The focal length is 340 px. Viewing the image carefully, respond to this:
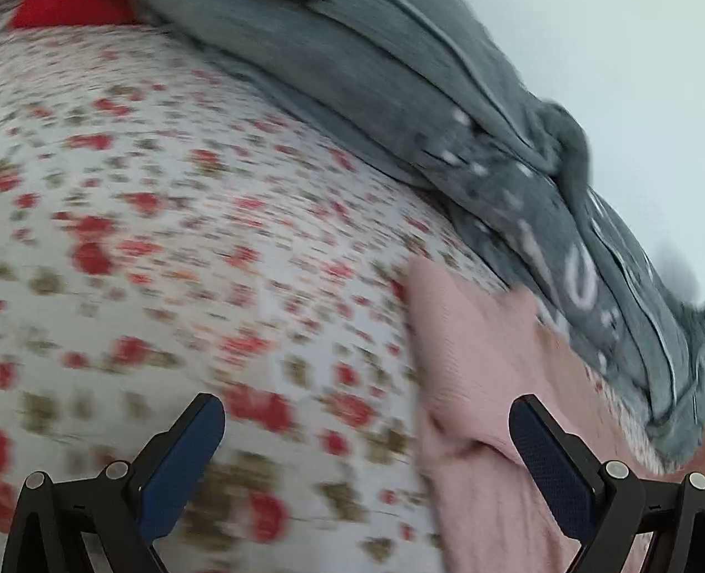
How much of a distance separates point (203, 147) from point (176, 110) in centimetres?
6.5

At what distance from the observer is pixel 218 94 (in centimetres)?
31.2

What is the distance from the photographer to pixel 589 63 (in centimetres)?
48.4

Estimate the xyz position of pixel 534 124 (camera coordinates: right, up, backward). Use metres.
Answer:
(0.251, 0.230, -0.390)

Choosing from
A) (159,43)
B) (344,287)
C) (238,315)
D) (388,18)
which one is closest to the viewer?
(238,315)

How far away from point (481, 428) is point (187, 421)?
5.84 inches

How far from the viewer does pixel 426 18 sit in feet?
0.921

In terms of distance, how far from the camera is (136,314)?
0.396 feet

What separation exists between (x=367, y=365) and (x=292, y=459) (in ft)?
0.247

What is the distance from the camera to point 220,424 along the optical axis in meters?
0.102

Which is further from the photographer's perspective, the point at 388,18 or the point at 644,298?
the point at 644,298

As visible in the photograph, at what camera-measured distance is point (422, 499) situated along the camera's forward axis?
141mm

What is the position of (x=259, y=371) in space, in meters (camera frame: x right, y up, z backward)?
(-0.040, -0.036, -0.140)

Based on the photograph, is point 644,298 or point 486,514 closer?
point 486,514

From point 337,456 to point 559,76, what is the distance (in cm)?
78.8

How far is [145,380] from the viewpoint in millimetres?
106

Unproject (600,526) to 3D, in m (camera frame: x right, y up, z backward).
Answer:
(0.048, -0.047, -0.041)

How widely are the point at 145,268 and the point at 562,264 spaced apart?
444 millimetres

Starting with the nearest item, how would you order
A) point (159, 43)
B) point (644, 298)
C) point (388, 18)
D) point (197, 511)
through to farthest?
point (197, 511) → point (388, 18) → point (159, 43) → point (644, 298)

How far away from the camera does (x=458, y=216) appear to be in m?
0.436

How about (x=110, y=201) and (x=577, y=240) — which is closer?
(x=110, y=201)

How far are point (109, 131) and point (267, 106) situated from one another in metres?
0.218

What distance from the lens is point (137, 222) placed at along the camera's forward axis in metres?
0.150
